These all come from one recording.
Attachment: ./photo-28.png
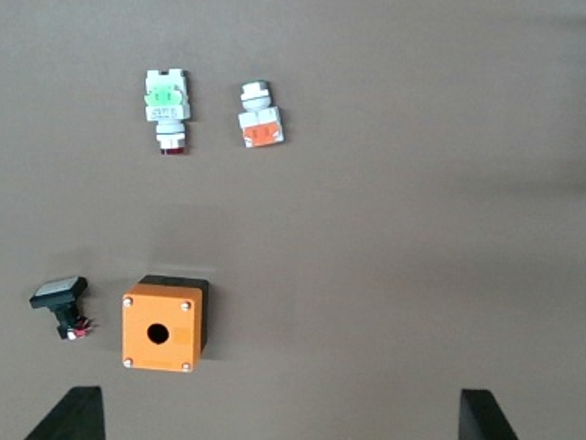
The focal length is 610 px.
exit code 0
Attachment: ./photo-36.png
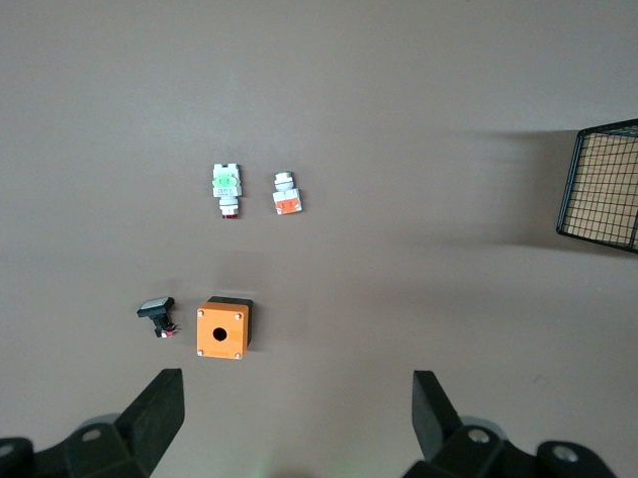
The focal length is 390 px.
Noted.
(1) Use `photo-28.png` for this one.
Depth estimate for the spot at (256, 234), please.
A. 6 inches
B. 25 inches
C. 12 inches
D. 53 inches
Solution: B
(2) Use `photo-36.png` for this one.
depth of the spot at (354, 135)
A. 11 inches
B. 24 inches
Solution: B
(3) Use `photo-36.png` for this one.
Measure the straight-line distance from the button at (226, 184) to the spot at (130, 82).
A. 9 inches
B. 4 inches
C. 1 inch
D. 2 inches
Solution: A
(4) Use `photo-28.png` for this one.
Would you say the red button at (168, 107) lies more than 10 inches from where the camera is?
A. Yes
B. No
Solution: A
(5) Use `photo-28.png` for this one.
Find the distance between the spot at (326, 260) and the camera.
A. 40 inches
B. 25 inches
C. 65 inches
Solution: B
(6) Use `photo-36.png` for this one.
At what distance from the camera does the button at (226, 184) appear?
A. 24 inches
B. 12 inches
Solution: A
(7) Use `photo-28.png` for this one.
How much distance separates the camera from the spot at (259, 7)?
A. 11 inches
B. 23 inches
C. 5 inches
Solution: B
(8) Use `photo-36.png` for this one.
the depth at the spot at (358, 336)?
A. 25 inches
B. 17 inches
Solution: A
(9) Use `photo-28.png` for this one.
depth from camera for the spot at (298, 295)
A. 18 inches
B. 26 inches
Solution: B
